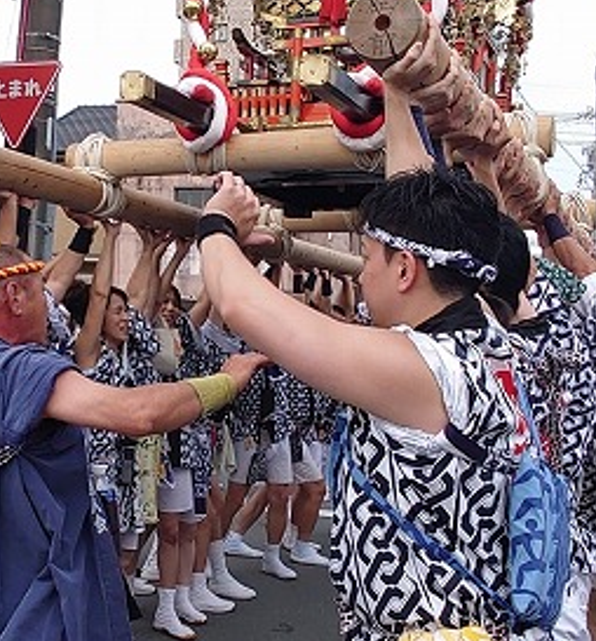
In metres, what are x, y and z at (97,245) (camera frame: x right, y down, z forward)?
(-0.74, -0.28, 4.34)

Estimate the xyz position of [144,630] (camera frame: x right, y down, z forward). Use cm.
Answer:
(-90, 182, 668)

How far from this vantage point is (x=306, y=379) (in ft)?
7.04

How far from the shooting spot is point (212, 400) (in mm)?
2716

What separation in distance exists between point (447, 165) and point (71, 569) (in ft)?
4.90

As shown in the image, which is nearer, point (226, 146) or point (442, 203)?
point (442, 203)

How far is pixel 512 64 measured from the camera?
20.9 feet

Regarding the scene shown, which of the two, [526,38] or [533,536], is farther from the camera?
[526,38]

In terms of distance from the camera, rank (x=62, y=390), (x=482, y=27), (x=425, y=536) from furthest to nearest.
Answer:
(x=482, y=27) > (x=62, y=390) > (x=425, y=536)

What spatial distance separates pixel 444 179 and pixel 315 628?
17.0 feet

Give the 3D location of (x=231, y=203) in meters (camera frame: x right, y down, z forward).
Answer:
(-0.16, -0.27, 2.76)

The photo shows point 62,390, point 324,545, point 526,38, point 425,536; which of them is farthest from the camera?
point 324,545

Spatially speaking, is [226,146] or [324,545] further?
[324,545]

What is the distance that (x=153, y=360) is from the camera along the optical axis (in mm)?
6426

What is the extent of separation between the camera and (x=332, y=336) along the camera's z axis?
2.12 meters

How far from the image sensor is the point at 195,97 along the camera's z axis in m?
3.87

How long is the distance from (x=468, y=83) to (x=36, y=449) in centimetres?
138

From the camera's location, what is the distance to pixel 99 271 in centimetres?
442

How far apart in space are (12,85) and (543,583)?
5711mm

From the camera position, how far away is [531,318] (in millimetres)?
3659

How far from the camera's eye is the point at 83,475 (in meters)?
2.81

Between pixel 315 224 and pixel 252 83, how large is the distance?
3.19ft

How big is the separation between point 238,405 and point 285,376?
0.43 m
